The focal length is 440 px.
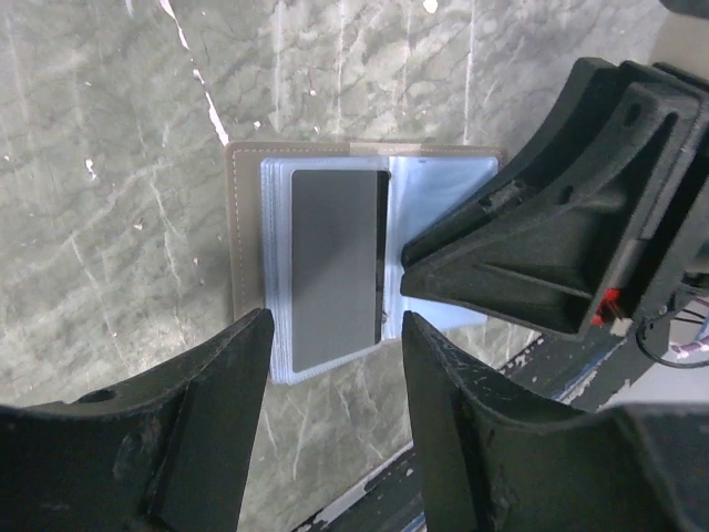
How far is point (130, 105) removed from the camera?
0.501 ft

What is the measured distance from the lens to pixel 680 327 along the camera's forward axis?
429 mm

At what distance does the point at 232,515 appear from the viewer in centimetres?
11.2

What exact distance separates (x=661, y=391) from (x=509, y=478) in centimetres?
49.1

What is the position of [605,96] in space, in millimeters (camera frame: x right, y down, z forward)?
(101, -69, 173)

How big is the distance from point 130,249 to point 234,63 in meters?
0.08

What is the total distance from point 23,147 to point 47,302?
0.05 m

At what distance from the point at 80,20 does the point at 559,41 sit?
24.5 cm

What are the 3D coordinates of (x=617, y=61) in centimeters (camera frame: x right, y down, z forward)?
(17.5, -13.8, 28.5)

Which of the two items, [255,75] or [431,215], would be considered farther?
[431,215]

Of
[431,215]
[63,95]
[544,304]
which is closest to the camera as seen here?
[63,95]

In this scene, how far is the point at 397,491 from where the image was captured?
0.892ft

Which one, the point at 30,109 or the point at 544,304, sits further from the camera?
the point at 544,304

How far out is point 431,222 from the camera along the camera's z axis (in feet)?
0.74

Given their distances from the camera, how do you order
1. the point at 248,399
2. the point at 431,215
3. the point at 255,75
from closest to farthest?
the point at 248,399 → the point at 255,75 → the point at 431,215

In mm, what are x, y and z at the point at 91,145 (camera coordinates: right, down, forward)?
(-91, -43, 150)

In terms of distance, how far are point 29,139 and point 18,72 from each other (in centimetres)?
2.0

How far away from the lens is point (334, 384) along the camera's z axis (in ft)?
0.75

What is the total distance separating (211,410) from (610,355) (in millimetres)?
370

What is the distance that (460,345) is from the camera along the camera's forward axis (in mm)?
270

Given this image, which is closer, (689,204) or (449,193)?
(689,204)

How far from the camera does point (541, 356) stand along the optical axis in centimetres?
31.7

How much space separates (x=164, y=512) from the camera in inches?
2.87
